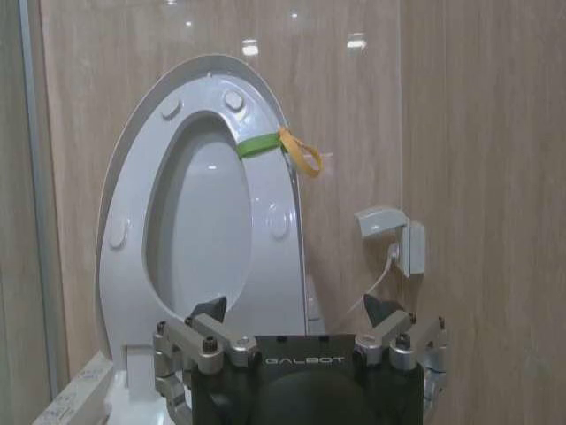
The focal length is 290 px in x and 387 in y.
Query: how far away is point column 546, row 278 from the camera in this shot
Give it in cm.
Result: roughly 33.6 cm
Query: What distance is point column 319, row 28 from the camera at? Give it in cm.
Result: roughly 83.1 cm
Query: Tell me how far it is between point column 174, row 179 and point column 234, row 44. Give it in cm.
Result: roughly 42.6 cm
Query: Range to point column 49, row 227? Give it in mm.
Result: roughly 885 mm
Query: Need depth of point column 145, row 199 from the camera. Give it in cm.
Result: roughly 54.6 cm
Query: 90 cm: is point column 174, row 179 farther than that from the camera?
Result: no
